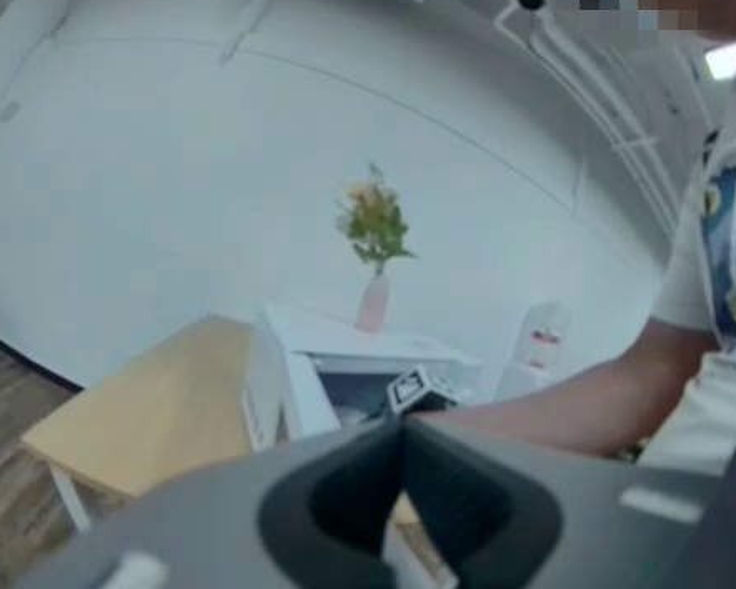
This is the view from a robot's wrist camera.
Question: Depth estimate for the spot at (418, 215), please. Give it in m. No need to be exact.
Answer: 1.30 m

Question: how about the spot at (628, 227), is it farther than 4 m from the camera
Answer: No

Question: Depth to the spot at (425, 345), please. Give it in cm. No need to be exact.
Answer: 55 cm

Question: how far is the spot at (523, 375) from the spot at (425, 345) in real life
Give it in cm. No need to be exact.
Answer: 135 cm

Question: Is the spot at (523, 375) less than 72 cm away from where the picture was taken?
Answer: No

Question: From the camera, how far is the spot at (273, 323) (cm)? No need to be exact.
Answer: 40 cm

